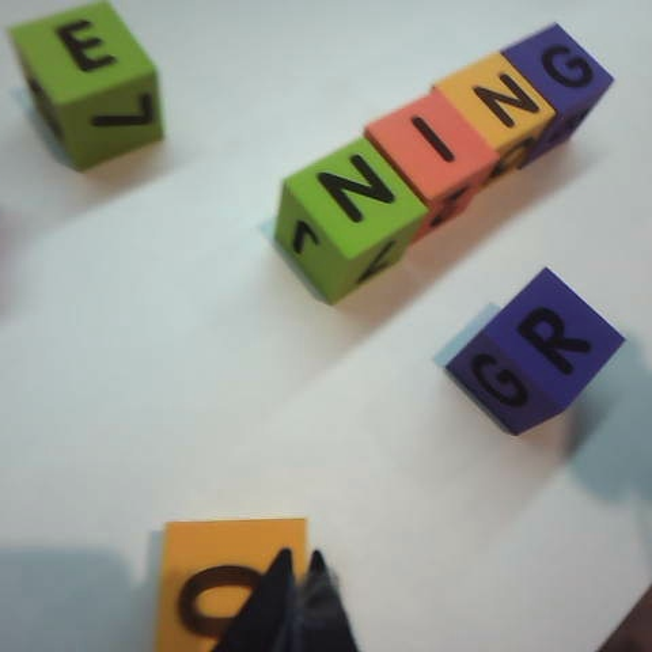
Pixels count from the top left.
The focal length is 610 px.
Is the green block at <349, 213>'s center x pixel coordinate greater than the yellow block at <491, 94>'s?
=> no
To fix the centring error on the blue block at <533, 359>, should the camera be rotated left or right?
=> right
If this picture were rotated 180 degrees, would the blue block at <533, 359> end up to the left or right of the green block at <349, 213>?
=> left
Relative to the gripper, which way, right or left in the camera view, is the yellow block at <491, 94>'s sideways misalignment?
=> right
